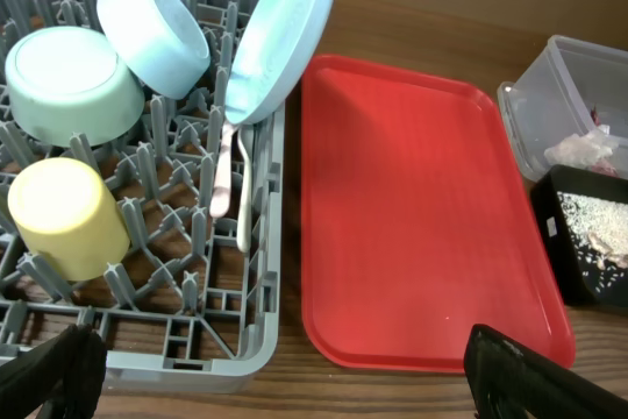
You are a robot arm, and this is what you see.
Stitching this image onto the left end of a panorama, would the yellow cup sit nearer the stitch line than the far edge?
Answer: no
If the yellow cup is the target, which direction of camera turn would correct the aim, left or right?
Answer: left
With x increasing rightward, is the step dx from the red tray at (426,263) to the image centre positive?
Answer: no
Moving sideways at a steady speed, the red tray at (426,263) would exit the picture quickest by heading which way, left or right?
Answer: right
